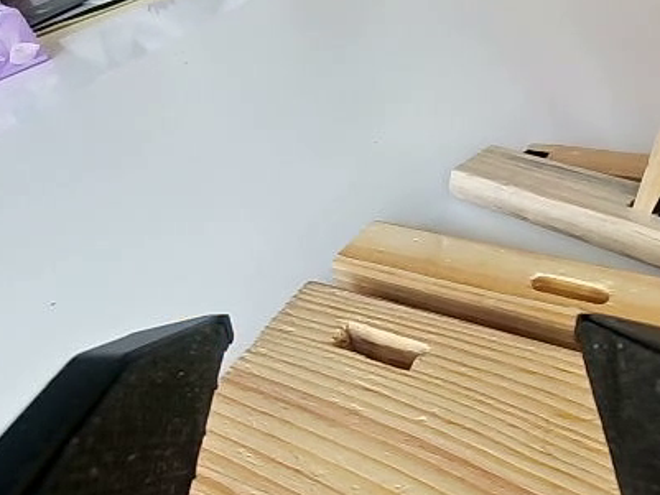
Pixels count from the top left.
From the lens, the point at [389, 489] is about 6in away.
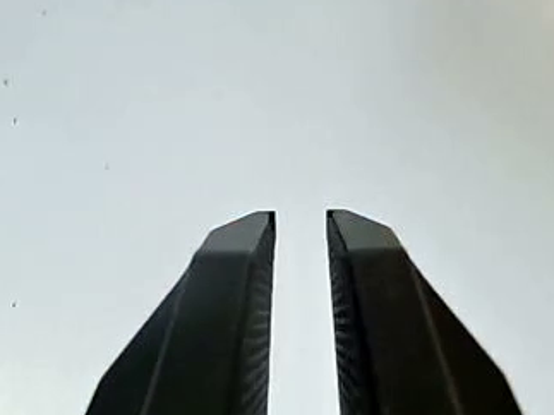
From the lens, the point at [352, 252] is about 3in away.
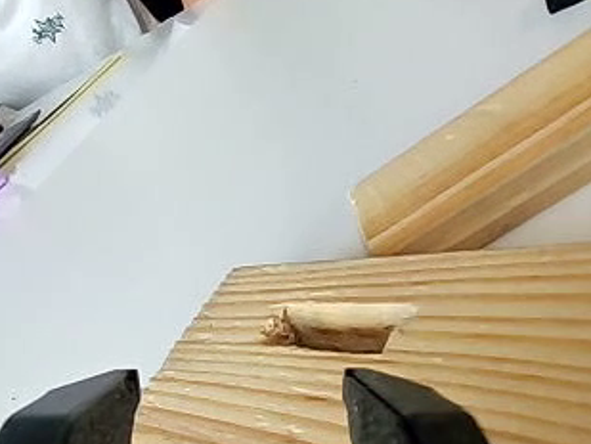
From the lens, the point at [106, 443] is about 3in away.
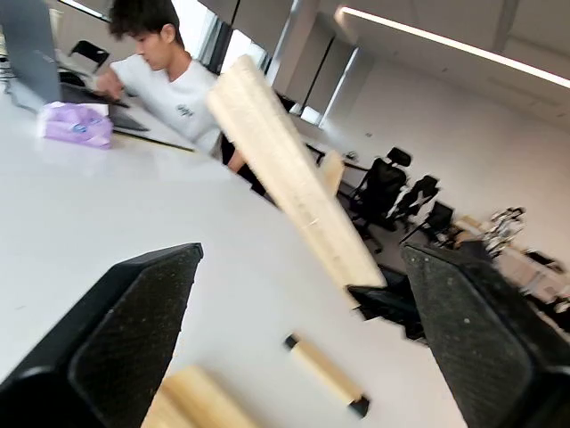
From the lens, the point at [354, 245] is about 9in away.
